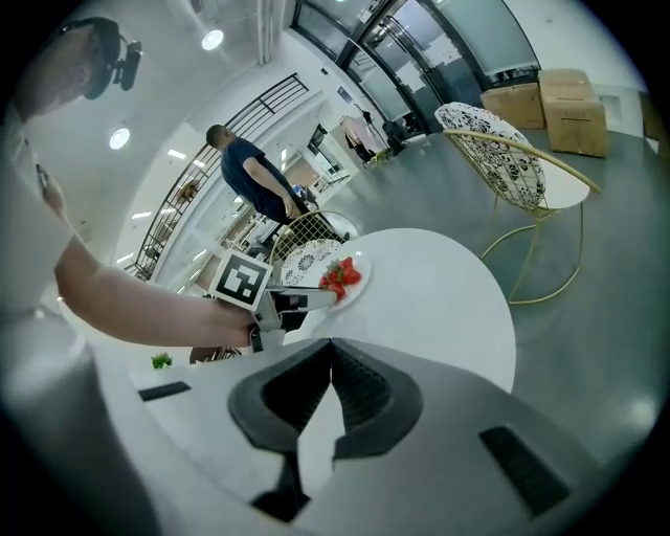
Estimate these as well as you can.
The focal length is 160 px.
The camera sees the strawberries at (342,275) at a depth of 30.3 centimeters.
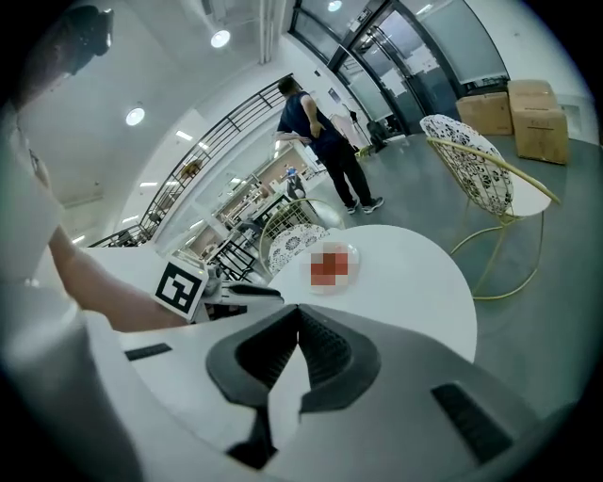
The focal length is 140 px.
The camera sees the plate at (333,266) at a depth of 30.2 centimeters.
